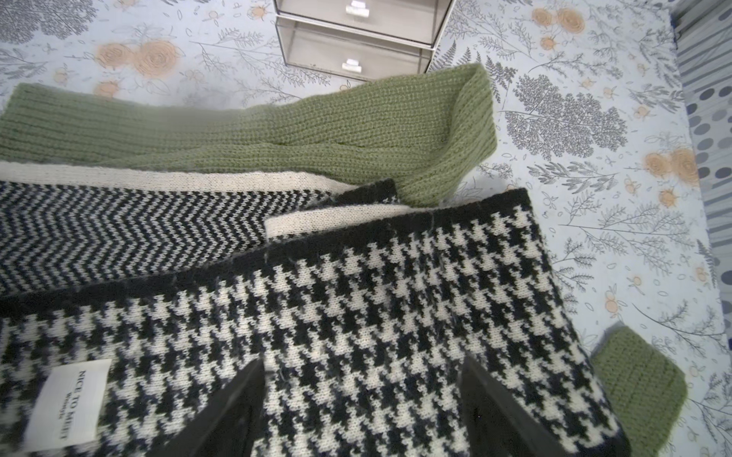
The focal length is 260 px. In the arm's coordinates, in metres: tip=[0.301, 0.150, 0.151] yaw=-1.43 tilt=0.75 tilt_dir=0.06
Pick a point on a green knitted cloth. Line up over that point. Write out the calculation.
Green knitted cloth: pixel (408, 129)
Spot straight below the gripper: (352, 342)
Gap right in the picture ≈ 0.056 m
Gap up in the picture ≈ 0.195 m
Picture right, in the arm's axes = (cos(yaw), sin(yaw)) = (cos(-1.43), sin(-1.43)) = (0.140, -0.990)
Picture up, in the arm's axes = (-sin(yaw), cos(yaw)) = (0.990, 0.140)
Move = gap right × picture right + gap up × picture up = 0.056 × (0.140, -0.990) + 0.195 × (0.990, 0.140) = (0.201, -0.028) m
New position = tip + move = (0.301, 0.150) + (0.201, -0.028) = (0.502, 0.122) m
Distance to move = √(0.201² + (-0.028)²) = 0.203 m
Already lined up (within 0.02 m)? 0.203 ≥ 0.02, so no
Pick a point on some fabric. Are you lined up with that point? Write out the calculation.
Fabric: pixel (362, 308)
Spot straight below the gripper: (352, 342)
Gap right in the picture ≈ 0.007 m
Gap up in the picture ≈ 0.022 m
Picture right, in the arm's axes = (cos(yaw), sin(yaw)) = (cos(-1.43), sin(-1.43)) = (0.140, -0.990)
Picture up, in the arm's axes = (-sin(yaw), cos(yaw)) = (0.990, 0.140)
Move = gap right × picture right + gap up × picture up = 0.007 × (0.140, -0.990) + 0.022 × (0.990, 0.140) = (0.023, -0.004) m
New position = tip + move = (0.301, 0.150) + (0.023, -0.004) = (0.324, 0.146) m
Distance to move = √(0.023² + (-0.004)²) = 0.023 m
Lined up (within 0.02 m)? 0.023 ≥ 0.02, so no
